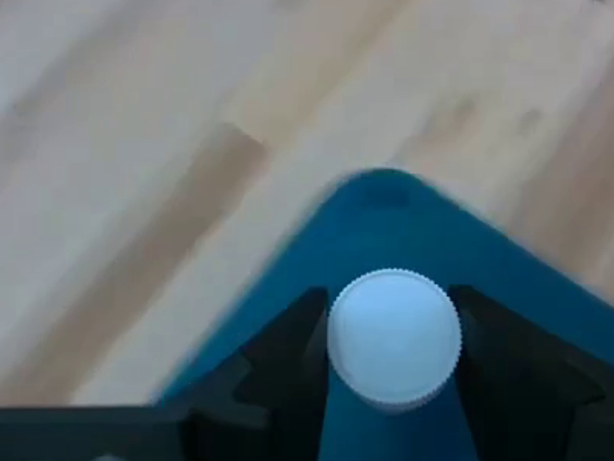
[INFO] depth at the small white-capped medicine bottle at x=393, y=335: 9.2 cm
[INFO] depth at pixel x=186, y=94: 24.1 cm
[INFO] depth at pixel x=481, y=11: 22.6 cm
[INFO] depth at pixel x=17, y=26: 27.9 cm
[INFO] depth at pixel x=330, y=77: 22.9 cm
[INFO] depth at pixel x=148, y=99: 24.4 cm
